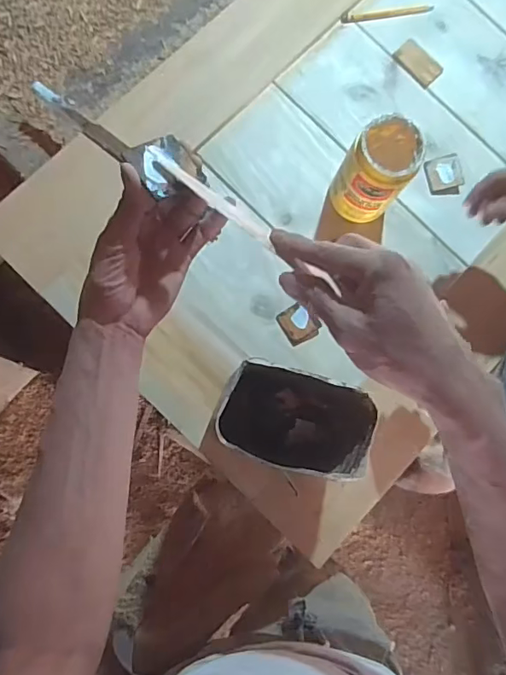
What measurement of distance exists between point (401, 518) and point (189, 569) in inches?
34.47

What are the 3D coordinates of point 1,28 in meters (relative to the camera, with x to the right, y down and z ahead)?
(-0.407, -0.496, 0.832)

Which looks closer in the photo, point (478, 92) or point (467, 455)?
point (467, 455)

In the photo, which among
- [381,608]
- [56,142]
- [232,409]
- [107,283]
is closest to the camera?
[107,283]

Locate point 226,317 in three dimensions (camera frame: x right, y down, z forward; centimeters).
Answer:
(-4.0, -2.9, 74.6)

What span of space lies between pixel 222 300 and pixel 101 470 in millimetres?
391

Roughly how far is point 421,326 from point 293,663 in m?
0.334

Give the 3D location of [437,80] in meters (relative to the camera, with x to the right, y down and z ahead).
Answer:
(0.300, -0.417, 0.855)

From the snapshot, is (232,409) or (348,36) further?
(348,36)

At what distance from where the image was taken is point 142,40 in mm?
867

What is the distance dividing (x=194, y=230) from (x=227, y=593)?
1.871 ft

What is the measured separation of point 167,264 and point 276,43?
55.8 centimetres

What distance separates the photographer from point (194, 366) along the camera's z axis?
0.710 m

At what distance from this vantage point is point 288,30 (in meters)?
0.843

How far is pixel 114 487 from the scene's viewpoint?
0.418m

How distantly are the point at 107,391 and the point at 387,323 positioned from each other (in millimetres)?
244

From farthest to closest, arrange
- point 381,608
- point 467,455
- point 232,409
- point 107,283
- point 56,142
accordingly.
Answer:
point 381,608
point 56,142
point 232,409
point 107,283
point 467,455

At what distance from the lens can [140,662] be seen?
69.5cm

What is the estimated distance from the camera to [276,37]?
838mm

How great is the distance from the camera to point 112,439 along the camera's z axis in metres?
0.425

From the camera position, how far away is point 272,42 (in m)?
0.837

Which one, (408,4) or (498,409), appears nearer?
(498,409)

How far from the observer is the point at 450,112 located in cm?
84.8
